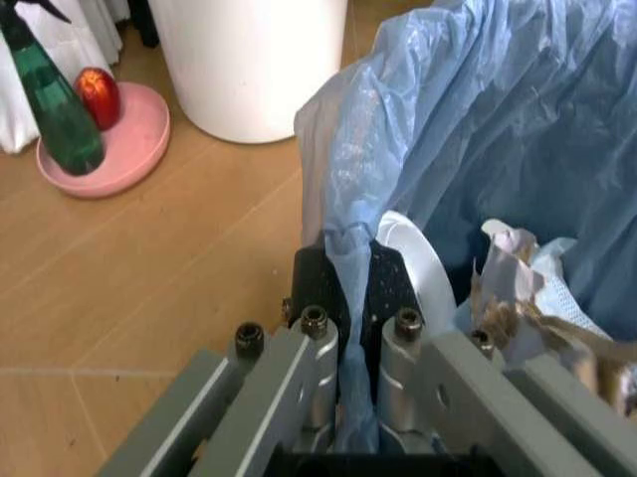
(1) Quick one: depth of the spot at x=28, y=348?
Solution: 0.412 m
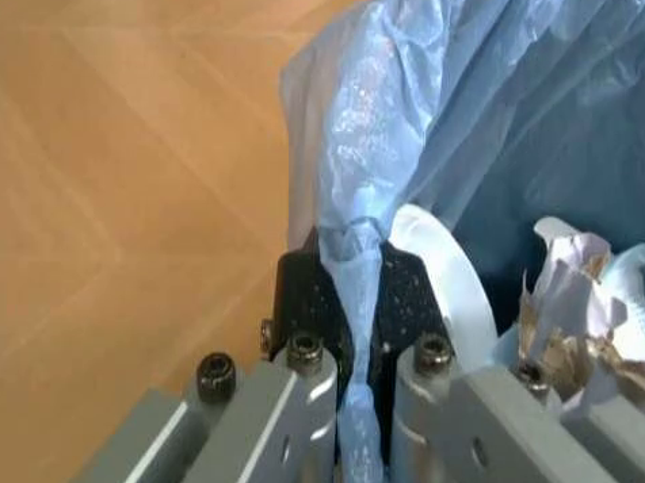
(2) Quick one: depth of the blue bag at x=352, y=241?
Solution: 0.101 m
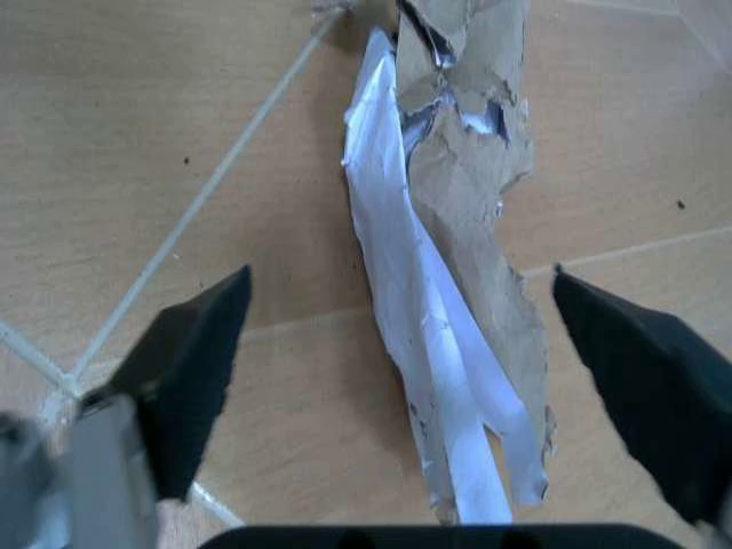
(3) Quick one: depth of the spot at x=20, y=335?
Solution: 0.127 m
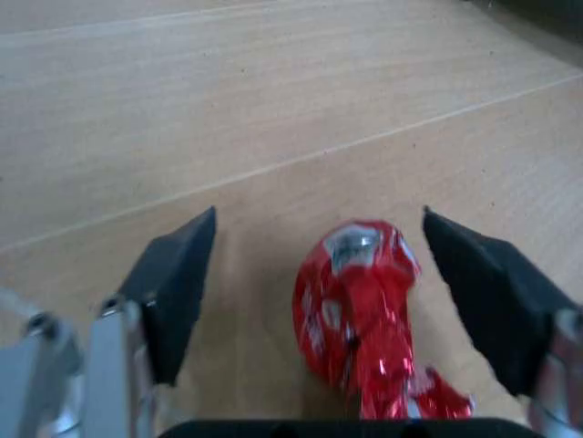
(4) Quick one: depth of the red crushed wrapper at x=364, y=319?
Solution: 0.112 m
